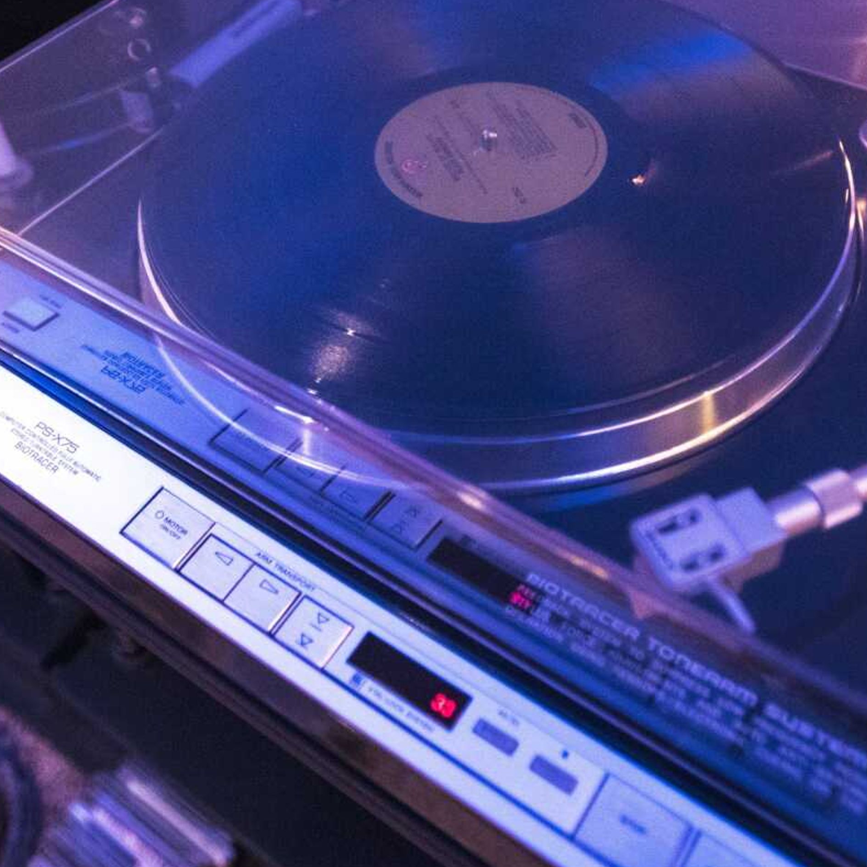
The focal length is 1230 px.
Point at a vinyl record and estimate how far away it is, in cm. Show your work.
Location: (509, 221)
Edges: (145, 190), (852, 253)
Apparent span = √((852 - 145)² + (253 - 190)²) = 710 px
Real span ≈ 29.1 cm
Distance = focal length · real span / apparent span = 1230 · 29.1 / 710 = 50.4 cm
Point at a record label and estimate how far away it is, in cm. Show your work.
Location: (490, 153)
Edges: (376, 156), (608, 148)
Apparent span = √((608 - 376)² + (156 - 148)²) = 232 px
Real span ≈ 10.1 cm
Distance = focal length · real span / apparent span = 1230 · 10.1 / 232 = 53.5 cm
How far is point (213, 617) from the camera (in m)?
0.454
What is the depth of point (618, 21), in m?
0.595
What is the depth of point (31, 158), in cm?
58.2
